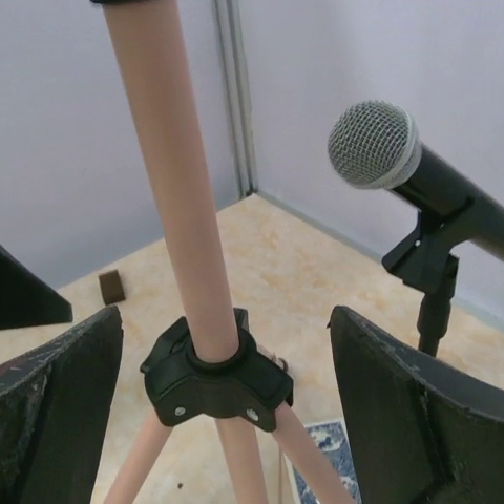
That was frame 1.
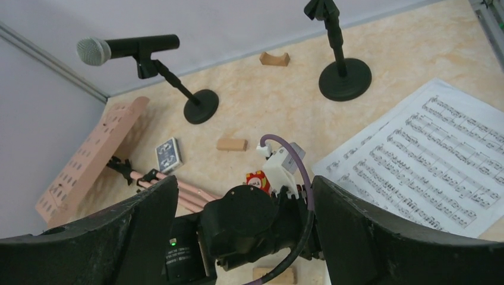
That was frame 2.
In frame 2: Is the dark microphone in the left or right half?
left
